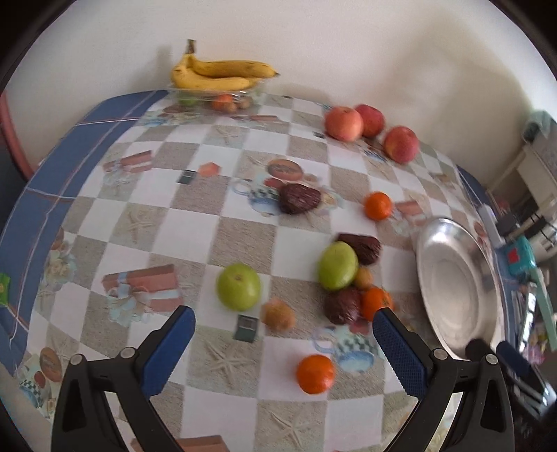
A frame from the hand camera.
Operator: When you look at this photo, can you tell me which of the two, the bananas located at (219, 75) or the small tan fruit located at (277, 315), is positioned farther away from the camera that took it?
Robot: The bananas lies farther out.
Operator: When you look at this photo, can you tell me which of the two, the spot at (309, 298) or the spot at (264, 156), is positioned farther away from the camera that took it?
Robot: The spot at (264, 156) lies farther out.
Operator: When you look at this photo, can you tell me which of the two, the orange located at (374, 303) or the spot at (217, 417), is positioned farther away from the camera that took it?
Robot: The orange located at (374, 303) lies farther out.
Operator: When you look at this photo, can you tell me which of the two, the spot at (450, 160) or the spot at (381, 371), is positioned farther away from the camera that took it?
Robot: The spot at (450, 160) lies farther out.
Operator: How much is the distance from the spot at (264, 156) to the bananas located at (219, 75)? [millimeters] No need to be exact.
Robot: It comes to 223 millimeters.
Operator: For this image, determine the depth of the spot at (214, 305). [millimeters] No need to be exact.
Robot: The camera is 188 millimeters from the spot at (214, 305).
